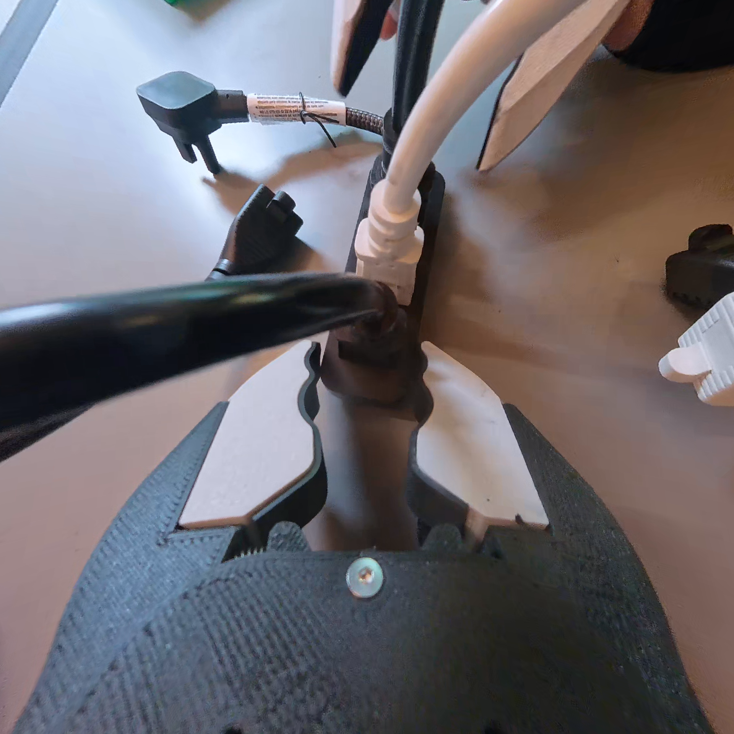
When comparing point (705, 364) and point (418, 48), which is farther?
point (705, 364)

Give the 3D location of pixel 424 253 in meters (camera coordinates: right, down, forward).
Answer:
(0.027, -0.053, 0.145)

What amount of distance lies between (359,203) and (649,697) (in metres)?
0.204

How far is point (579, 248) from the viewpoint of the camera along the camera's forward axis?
15.7 cm

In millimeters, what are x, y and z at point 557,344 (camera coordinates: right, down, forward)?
(91, -11, 147)

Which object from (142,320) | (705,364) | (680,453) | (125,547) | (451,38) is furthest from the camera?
(451,38)

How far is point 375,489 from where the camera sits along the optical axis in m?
0.141

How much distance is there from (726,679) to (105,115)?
0.462m

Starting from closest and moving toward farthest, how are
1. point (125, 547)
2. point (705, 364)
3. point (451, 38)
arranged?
point (125, 547) < point (705, 364) < point (451, 38)

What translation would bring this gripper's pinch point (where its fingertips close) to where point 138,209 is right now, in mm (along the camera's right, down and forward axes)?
(-153, -96, 62)

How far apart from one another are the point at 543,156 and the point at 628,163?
0.140 ft

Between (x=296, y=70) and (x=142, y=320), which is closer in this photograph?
(x=142, y=320)

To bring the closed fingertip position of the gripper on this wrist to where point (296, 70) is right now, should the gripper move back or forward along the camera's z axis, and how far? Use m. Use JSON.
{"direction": "forward", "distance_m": 0.074}

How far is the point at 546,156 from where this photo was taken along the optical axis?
6.82 inches

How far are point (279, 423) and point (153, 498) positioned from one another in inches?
1.24

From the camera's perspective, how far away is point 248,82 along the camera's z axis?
0.222m

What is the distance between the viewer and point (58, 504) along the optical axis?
160 millimetres

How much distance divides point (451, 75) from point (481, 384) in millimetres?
78

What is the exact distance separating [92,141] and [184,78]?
0.394 ft

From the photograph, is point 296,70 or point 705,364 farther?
point 296,70

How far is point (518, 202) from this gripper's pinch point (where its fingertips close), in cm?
11.9

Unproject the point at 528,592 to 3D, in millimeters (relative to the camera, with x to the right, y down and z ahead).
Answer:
(25, 35, 48)

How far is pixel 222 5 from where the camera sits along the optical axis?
9.81 inches

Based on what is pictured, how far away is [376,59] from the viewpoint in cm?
21.0

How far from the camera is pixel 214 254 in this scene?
0.188 metres

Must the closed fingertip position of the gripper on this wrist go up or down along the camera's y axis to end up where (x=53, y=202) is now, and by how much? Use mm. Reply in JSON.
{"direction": "up", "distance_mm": 108}

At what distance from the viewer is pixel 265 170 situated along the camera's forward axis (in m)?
0.200
